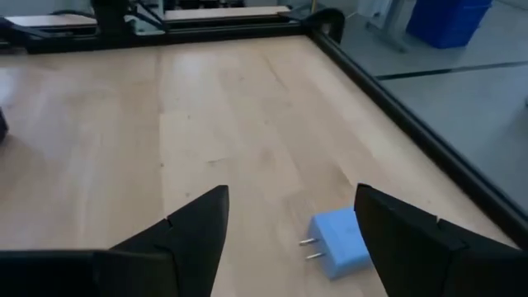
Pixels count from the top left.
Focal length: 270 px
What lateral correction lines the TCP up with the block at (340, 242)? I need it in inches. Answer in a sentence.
The left/right displacement of the block at (340, 242) relative to the tool tip is 1.8 inches right.
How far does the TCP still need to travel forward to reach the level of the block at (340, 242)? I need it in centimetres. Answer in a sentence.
Moving straight along its axis, the tool tip reaches the level of the block at (340, 242) after 7.1 centimetres.
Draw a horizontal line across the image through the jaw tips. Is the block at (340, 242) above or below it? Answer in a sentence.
In the image, the block at (340, 242) is below the jaw tips.
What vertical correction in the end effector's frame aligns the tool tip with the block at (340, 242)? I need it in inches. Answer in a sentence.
The gripper's vertical error to the block at (340, 242), expressed in its own frame, is 3.2 inches down.
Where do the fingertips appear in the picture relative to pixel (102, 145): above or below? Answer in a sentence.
In the picture, the fingertips are below pixel (102, 145).
